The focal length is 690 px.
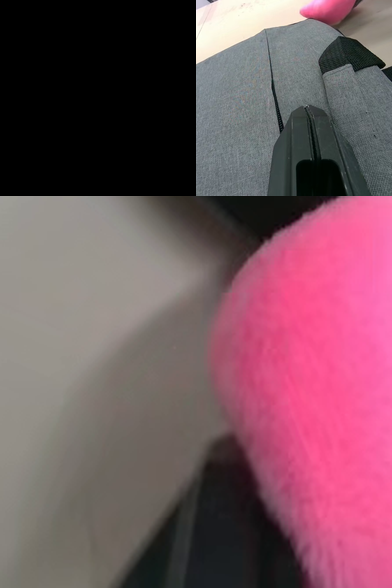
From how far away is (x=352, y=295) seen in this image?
0.067 m

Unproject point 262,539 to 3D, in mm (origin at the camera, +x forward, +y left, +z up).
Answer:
(62, -6, -13)

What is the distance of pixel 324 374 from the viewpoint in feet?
0.214

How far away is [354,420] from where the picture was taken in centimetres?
6.4

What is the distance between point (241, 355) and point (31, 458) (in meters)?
0.047

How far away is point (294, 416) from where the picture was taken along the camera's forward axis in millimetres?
65

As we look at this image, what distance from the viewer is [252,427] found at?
67 mm

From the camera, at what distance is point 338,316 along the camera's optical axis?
0.067 metres

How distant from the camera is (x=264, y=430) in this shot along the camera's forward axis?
66mm

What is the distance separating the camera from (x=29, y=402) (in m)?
0.107

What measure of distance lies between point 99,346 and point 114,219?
0.023 m

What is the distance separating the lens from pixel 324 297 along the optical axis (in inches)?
2.67

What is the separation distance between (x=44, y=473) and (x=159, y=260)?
40 mm

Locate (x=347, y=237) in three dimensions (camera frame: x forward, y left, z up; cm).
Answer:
(7.1, -1.6, 1.6)

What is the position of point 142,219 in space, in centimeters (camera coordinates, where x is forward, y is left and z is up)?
(12.0, 0.9, 2.9)
